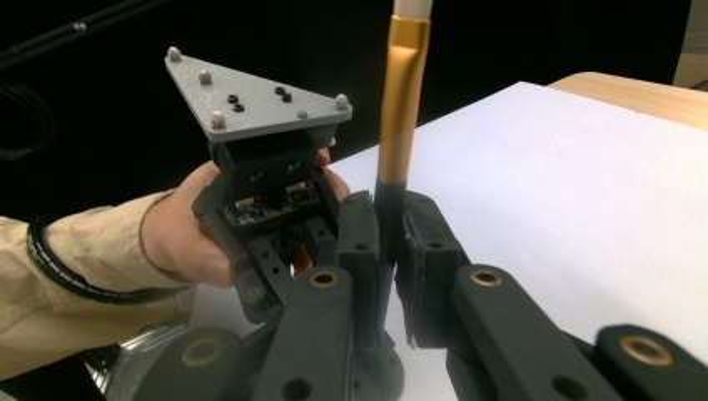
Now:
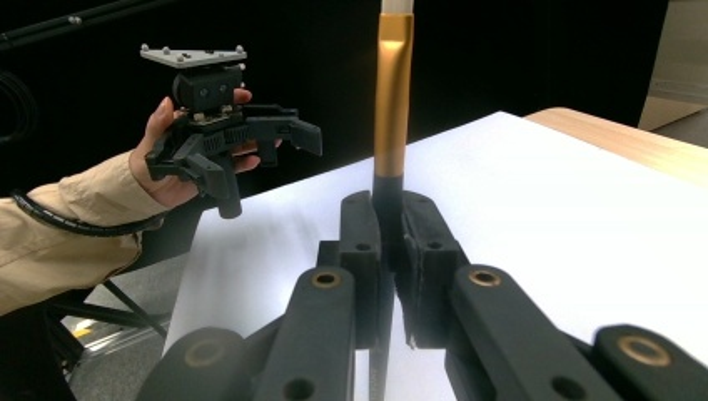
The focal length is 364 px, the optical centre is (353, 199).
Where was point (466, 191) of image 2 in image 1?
[488, 170]
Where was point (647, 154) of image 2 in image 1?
[692, 114]
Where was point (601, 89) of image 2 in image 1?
[629, 49]
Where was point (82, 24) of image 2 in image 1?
[88, 30]
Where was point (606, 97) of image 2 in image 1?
[635, 58]
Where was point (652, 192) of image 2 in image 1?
[703, 157]
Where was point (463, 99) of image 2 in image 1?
[478, 73]
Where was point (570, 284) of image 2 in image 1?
[612, 267]
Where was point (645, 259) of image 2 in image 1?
[701, 234]
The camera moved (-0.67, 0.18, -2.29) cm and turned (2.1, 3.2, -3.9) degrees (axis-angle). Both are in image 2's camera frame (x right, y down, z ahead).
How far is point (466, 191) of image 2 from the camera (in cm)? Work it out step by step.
Match in image 1: (488, 170)
Lens distortion: small
With the camera's turn undone = (488, 170) rotated by (-2.1, -3.2, 3.9) degrees = (466, 192)
Shift in y = 192 - 191 = 1 px, too small to triangulate
Depth ≈ 41.3 cm
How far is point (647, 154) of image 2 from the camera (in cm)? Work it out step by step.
Match in image 1: (692, 114)
Lens distortion: small
With the camera's turn undone = (692, 114) rotated by (-2.1, -3.2, 3.9) degrees = (658, 153)
Shift in x = 658 - 647 = 11 px
Pixels from centre = 658 - 353 = 305 px
Depth = (focal length * move right - pixels from centre * move ahead) / shift = (364 * (-0.67) - 305 * (-2.29)) / 11 = (-243.88 - (-698.45)) / 11 = 454.57 / 11 = 41.3 cm
